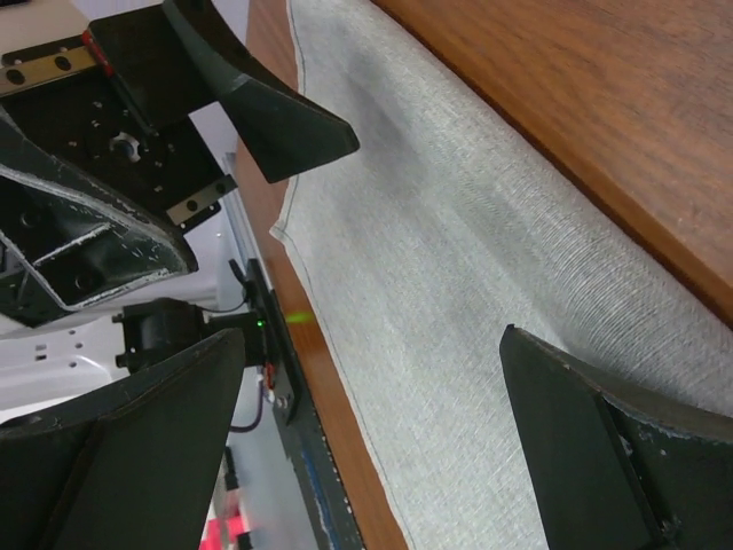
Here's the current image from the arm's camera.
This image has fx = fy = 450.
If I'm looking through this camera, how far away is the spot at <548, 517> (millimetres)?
110 mm.
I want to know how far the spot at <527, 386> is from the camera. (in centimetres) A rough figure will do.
12 cm.
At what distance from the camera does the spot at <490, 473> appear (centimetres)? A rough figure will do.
21 cm.
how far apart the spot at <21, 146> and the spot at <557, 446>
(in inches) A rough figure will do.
8 in.
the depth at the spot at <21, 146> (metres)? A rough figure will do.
0.15 m.
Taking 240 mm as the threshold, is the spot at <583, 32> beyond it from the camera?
No.
